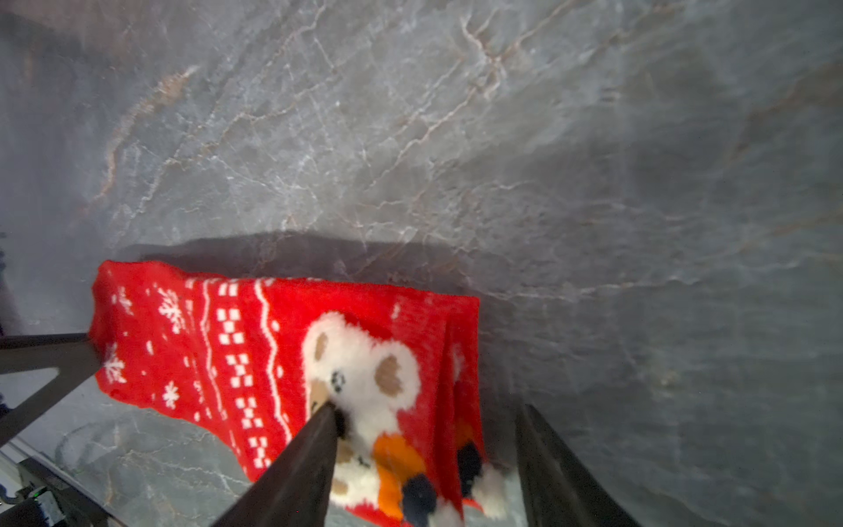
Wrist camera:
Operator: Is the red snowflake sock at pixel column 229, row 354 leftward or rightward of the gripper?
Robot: Left.
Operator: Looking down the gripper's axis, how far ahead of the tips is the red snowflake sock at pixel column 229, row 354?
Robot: Roughly 3.3 cm ahead of the tips.
